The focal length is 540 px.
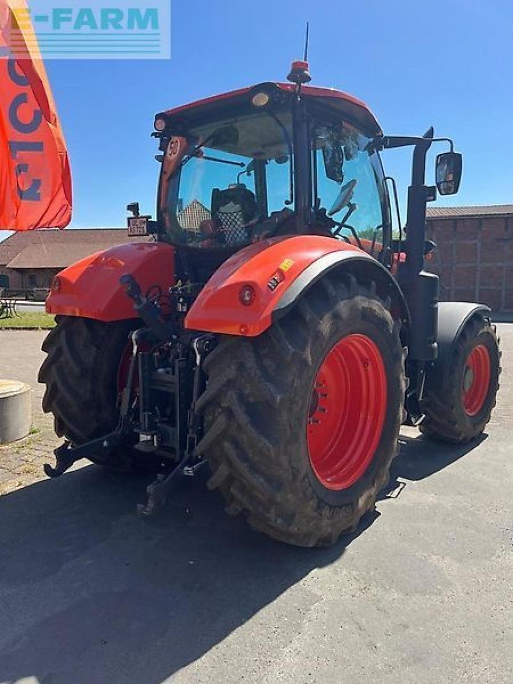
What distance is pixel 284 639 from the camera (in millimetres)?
2156

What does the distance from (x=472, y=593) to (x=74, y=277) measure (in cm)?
290

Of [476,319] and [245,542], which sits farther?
[476,319]

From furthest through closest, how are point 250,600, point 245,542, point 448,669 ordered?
point 245,542 → point 250,600 → point 448,669

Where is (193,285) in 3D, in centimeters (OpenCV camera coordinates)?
(-40, -36, 342)

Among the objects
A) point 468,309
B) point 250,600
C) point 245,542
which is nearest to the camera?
point 250,600

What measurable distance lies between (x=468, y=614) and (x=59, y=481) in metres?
2.74

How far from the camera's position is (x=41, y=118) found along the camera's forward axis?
357 centimetres

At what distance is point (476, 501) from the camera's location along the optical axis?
3516 millimetres

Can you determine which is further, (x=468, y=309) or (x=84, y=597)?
(x=468, y=309)

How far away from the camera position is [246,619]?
2.28m

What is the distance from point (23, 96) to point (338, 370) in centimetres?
269

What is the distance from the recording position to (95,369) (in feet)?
11.4

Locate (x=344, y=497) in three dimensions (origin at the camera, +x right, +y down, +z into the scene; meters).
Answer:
(0.48, 0.85, 2.92)

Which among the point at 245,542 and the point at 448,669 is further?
the point at 245,542

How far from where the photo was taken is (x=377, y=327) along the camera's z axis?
3.09m

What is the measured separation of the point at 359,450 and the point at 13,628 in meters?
2.01

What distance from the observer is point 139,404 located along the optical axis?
323 cm

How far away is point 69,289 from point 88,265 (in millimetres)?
245

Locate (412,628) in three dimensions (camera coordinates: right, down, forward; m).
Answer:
(0.65, 1.19, 2.23)

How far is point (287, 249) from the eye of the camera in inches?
107

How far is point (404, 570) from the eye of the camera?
267cm

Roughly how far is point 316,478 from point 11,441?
10.1 feet
